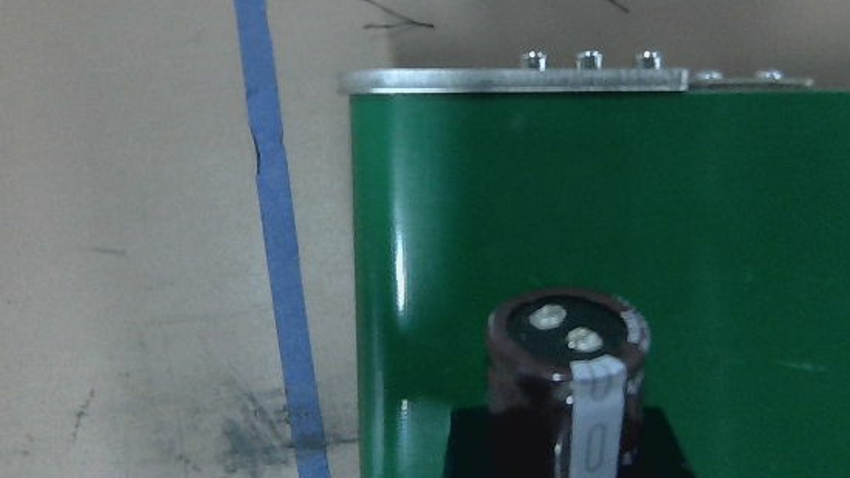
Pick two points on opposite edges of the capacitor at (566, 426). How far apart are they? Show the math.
Actual span ≈ 2.9 cm
Edges: (491, 426), (640, 426)
Span in pixels = 640 − 491 = 149 px
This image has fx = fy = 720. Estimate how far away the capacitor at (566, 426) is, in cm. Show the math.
Distance from the camera = focal length × actual span / span in pixels = 720 × 2.9 / 149 = 14.0 cm
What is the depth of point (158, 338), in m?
0.234
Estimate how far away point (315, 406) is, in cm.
24.1
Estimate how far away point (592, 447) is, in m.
0.134
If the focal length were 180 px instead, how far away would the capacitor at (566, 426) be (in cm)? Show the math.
Distance from the camera = focal length × actual span / span in pixels = 180 × 2.9 / 149 = 3.5 cm
